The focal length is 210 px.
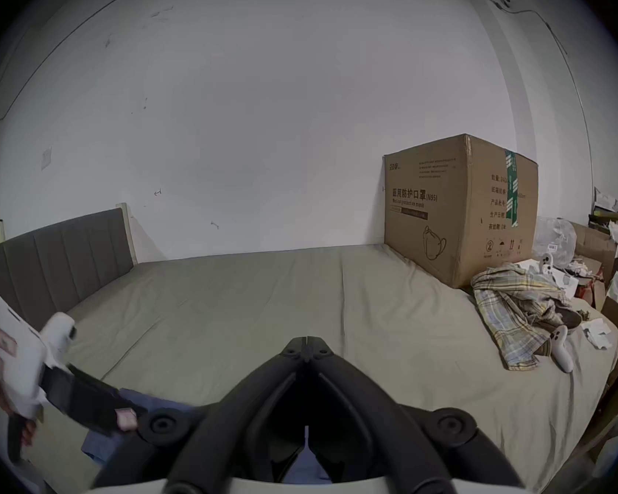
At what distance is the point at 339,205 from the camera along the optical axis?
107.2 cm

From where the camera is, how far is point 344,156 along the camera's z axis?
3.303ft

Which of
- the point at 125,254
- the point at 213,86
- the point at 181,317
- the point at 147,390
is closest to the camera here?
the point at 147,390

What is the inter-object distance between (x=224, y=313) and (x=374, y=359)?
1.294 feet

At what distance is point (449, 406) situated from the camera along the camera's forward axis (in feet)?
0.688

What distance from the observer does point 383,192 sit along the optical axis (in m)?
1.077

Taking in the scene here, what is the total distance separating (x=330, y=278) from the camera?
0.713 meters

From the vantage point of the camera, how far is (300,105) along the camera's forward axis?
2.989 feet

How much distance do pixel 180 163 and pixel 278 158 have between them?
1.741 feet

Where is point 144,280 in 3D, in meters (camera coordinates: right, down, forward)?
(-0.737, 0.144, 0.743)

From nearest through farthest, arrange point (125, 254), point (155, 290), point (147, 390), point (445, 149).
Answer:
point (147, 390)
point (445, 149)
point (155, 290)
point (125, 254)

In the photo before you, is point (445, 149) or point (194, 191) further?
point (194, 191)

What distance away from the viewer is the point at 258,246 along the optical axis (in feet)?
3.551

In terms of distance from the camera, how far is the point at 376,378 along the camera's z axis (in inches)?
11.59

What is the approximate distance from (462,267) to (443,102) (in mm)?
1088

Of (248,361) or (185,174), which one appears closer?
(248,361)

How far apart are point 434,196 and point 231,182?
0.919m

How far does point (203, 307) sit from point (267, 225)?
0.600 metres

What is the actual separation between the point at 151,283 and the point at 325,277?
71.7 centimetres

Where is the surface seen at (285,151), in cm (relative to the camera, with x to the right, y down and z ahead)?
(-11.5, -47.9, 97.2)

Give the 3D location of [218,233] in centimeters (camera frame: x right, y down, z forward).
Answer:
(-48.1, -7.5, 104.3)

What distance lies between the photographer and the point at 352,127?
3.169 ft

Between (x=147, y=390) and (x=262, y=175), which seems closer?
(x=147, y=390)
